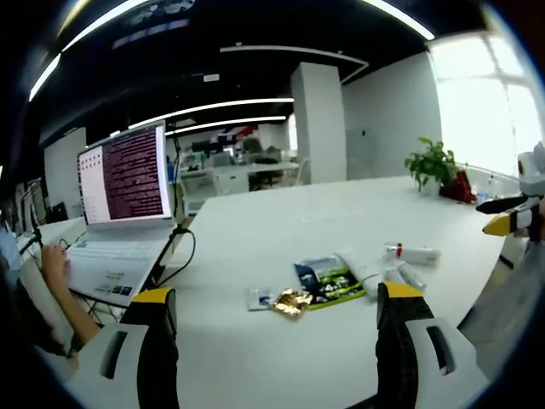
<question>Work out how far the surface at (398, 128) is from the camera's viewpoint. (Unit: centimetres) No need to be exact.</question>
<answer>231 cm</answer>
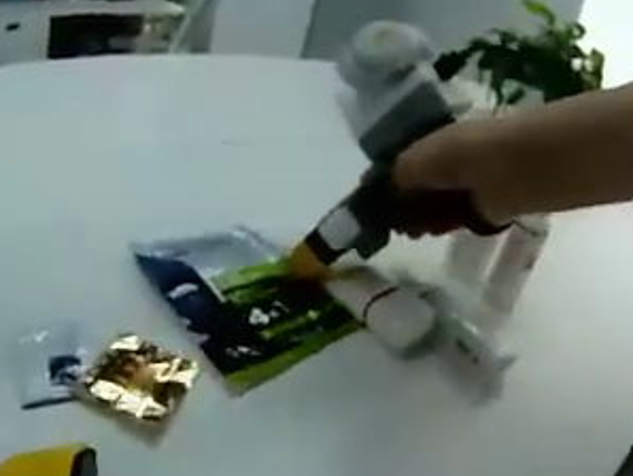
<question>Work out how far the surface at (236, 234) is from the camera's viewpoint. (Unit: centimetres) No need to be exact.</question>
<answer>41 cm</answer>
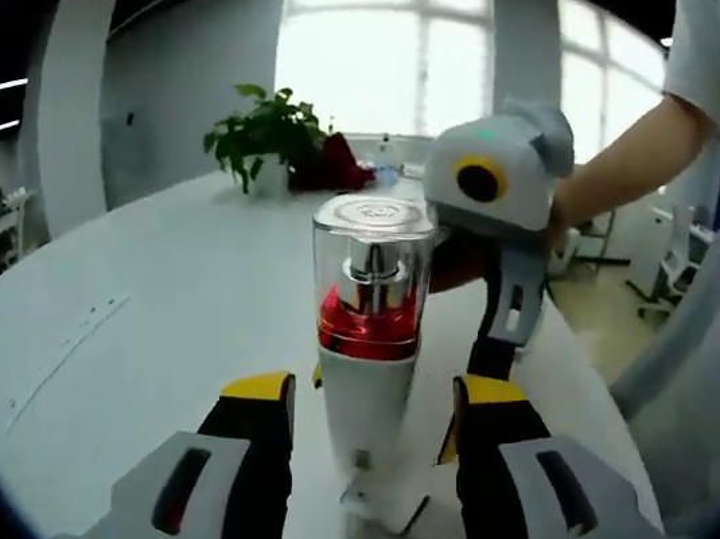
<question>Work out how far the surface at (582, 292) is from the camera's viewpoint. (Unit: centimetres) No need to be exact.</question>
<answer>181 cm</answer>
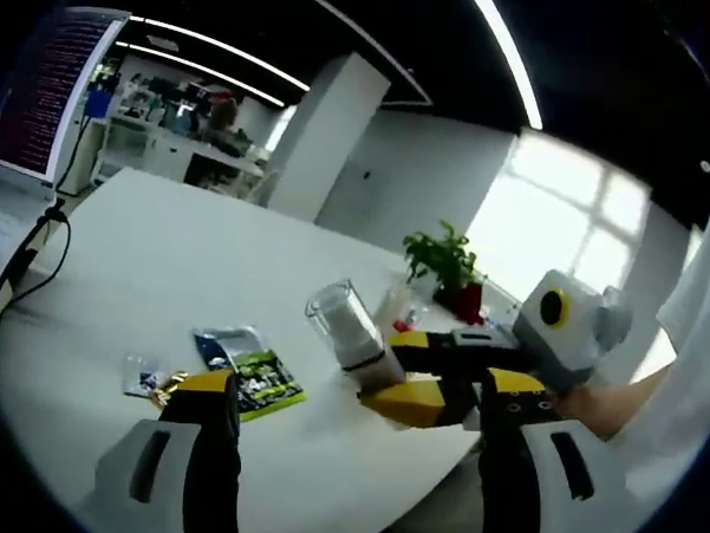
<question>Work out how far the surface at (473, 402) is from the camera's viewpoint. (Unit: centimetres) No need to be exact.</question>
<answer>12 cm</answer>
